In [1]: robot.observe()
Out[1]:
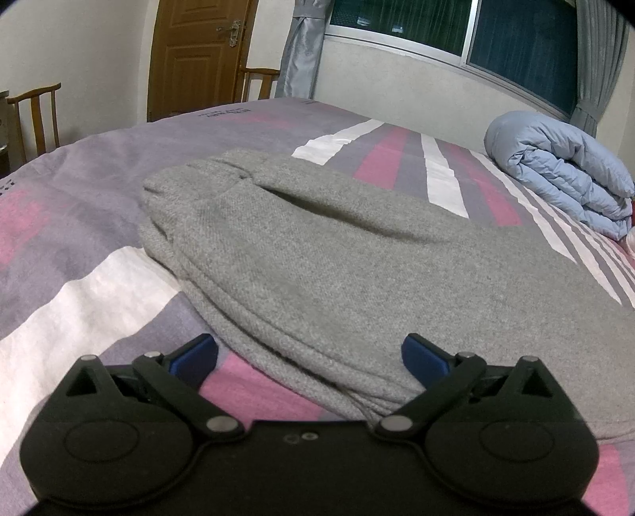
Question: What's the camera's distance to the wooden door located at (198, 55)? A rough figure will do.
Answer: Approximately 1425 mm.

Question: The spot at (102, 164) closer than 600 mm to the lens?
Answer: Yes.

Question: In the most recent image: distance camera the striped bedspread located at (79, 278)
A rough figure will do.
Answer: Approximately 135 mm.

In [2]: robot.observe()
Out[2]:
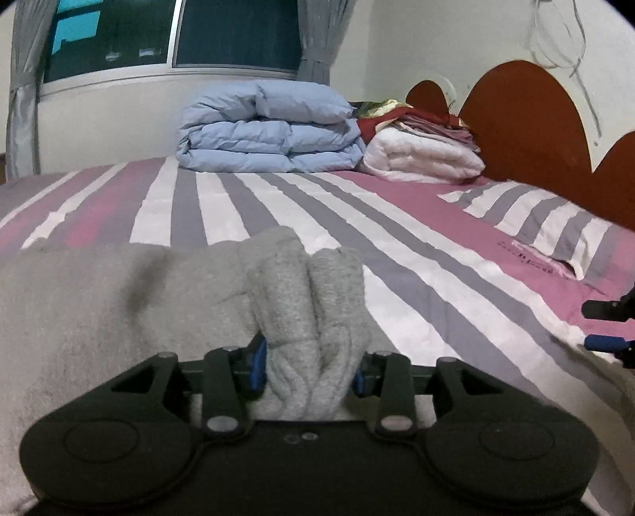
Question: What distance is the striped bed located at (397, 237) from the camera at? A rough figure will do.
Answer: Approximately 411 mm.

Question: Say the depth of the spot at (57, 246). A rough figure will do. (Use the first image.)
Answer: Approximately 149 mm.

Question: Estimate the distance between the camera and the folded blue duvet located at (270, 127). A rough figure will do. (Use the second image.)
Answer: Approximately 728 mm.

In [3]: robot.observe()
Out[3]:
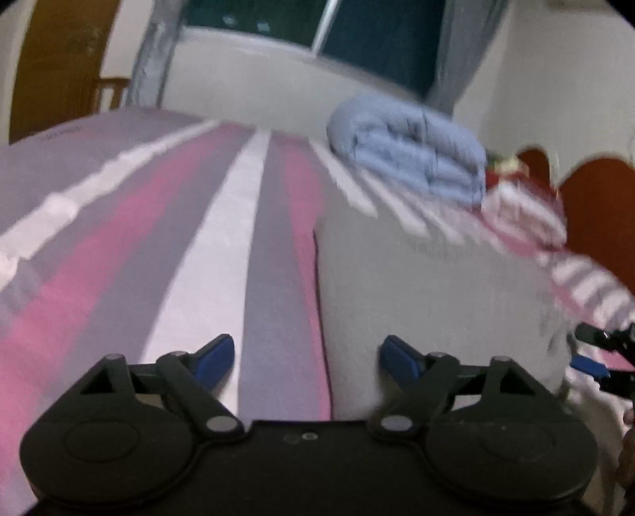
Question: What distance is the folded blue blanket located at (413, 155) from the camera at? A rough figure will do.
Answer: Approximately 822 mm.

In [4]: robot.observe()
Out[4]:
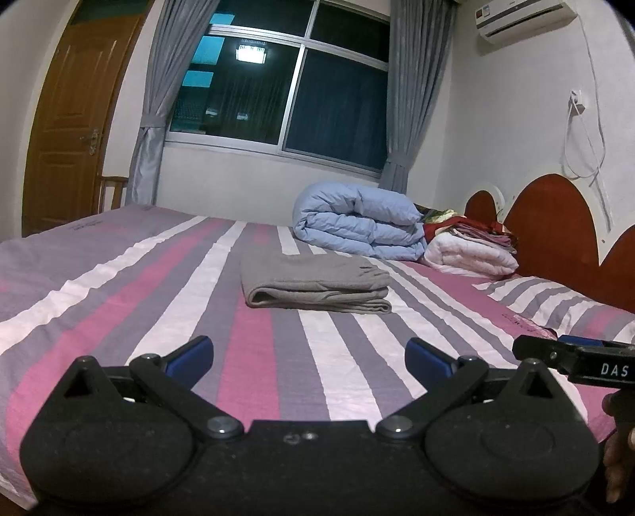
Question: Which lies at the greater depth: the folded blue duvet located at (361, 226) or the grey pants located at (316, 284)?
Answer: The folded blue duvet.

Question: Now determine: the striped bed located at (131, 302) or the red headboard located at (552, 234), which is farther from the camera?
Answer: The red headboard.

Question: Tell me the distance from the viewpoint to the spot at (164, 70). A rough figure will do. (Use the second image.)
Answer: Approximately 1182 mm.

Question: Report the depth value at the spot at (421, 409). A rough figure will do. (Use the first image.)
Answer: Approximately 64 mm.

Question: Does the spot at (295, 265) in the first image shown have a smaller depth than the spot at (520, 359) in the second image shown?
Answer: Yes.

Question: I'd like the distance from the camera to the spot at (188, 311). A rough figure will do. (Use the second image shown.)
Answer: Approximately 168 mm.

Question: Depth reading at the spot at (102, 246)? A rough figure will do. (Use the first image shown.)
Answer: Approximately 163 mm.

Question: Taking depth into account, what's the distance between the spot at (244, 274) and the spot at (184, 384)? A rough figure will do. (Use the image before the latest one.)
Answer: Approximately 165 mm.

